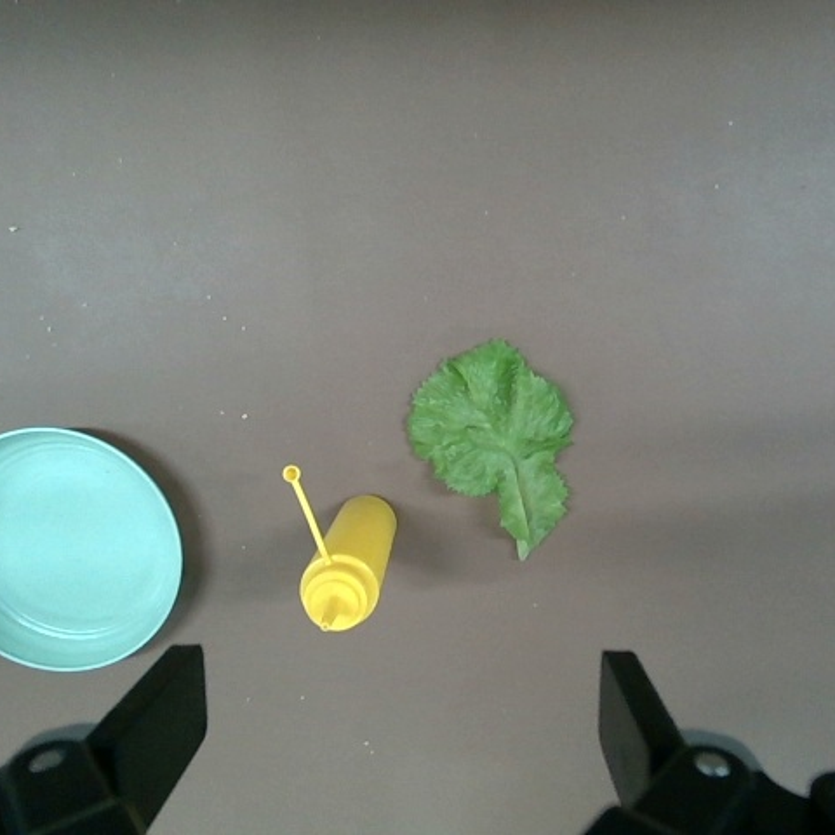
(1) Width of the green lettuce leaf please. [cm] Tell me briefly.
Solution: 14.1 cm, roughly.
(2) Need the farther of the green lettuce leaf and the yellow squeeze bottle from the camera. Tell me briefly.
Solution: The farther one is the green lettuce leaf.
